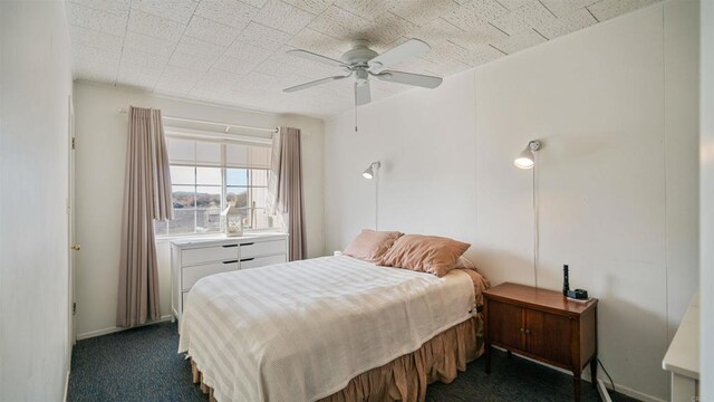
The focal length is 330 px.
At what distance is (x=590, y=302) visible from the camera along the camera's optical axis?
2188 mm

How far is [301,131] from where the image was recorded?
180 inches

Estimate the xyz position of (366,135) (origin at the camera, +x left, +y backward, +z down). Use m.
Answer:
(-0.12, -4.11, -0.82)

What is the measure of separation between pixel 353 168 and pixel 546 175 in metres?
2.36

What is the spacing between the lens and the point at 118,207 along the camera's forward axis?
3.32 metres

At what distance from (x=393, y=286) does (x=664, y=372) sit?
172 cm

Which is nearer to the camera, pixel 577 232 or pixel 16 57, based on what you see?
pixel 16 57

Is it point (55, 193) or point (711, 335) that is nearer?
point (711, 335)

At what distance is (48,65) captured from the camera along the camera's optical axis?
4.13 ft

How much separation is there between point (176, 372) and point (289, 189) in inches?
94.9

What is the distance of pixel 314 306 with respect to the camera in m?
1.89

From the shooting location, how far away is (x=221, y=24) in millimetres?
2143

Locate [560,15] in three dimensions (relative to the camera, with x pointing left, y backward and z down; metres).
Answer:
(-1.31, -2.11, -1.19)

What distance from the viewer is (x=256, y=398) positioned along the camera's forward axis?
57.4 inches

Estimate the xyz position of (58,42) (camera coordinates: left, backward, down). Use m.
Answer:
(1.46, -1.60, -0.77)

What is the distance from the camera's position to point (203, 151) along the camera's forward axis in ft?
12.9

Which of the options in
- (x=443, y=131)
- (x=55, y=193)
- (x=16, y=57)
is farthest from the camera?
(x=443, y=131)

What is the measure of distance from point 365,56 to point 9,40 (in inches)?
76.6

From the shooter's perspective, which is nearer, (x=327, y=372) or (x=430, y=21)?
(x=327, y=372)

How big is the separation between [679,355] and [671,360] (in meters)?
0.06

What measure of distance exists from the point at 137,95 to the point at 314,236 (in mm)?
2646

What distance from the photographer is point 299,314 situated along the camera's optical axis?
1786 millimetres

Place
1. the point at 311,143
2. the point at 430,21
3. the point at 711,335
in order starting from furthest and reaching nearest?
1. the point at 311,143
2. the point at 430,21
3. the point at 711,335
